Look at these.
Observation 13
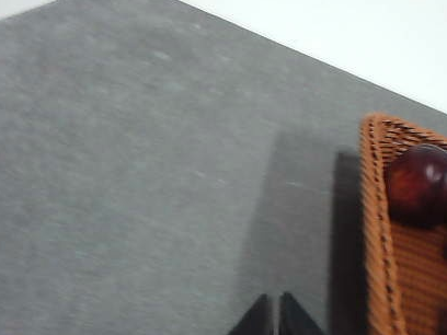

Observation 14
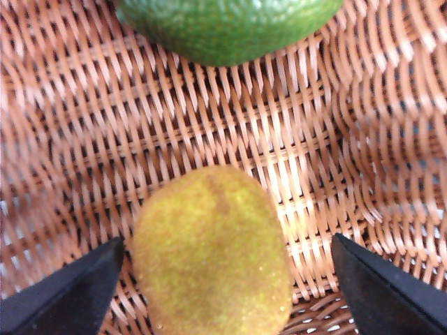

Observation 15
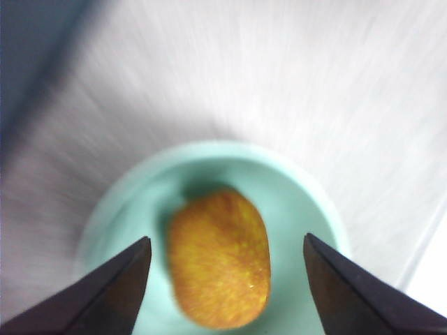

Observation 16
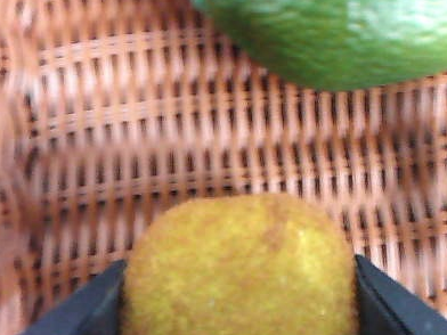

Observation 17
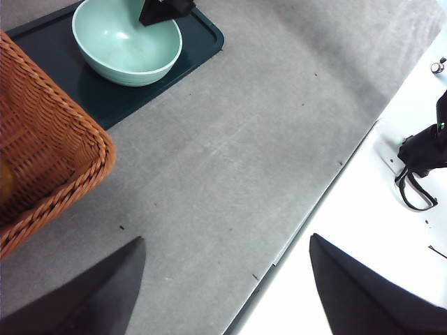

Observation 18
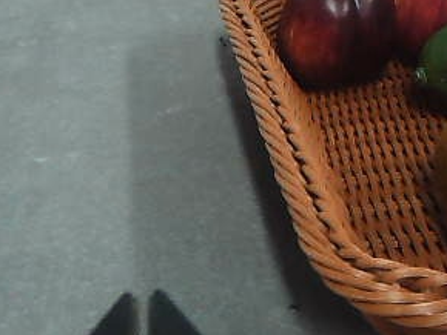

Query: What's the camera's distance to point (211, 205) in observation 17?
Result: 0.381 m.
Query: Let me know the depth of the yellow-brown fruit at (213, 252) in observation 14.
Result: 0.099 m.
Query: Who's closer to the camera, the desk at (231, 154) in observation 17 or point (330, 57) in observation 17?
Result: The desk at (231, 154) in observation 17.
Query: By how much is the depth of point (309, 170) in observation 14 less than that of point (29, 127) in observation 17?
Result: 0.185 m.
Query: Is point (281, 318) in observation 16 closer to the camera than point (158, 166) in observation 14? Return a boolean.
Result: True
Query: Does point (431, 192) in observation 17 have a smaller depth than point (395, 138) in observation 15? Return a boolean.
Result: False
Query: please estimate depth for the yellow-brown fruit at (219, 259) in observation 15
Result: 0.152 m.
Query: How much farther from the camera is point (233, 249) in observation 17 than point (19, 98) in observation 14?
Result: 0.234 m.
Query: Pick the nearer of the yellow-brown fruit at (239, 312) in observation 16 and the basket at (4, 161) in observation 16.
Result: The yellow-brown fruit.
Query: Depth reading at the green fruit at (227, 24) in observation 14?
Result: 0.103 m.
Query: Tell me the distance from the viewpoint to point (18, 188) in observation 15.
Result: 0.185 m.
